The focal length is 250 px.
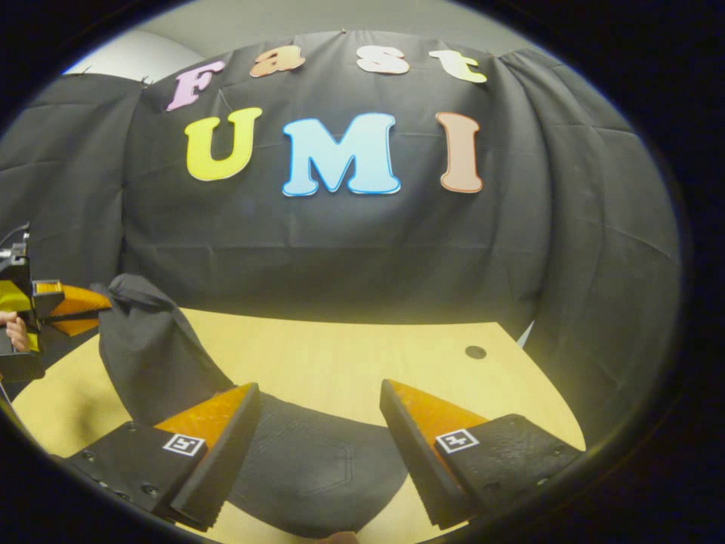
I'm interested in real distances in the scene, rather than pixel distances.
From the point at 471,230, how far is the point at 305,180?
56.5 centimetres

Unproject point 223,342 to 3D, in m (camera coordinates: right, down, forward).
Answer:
(-0.328, 0.194, 0.482)

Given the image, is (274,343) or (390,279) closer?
(274,343)

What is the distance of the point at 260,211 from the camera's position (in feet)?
2.373

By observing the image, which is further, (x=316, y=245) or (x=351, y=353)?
(x=316, y=245)

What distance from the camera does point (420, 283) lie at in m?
0.775

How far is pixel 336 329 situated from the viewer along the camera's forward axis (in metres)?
0.603

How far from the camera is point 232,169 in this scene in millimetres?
692

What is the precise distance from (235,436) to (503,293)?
2.990 feet

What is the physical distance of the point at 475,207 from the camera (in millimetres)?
710

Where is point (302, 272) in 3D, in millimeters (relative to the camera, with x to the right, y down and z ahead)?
(-192, 1, 756)

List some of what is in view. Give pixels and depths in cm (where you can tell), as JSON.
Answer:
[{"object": "back pocket", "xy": [302, 468]}, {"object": "black cloth wall", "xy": [327, 242], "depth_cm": 73.0}]

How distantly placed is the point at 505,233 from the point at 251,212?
871mm

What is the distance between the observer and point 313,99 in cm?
61.8

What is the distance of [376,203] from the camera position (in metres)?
0.693

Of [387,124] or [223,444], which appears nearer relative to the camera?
[223,444]

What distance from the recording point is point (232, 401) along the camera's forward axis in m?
0.098

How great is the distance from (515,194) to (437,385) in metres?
0.728
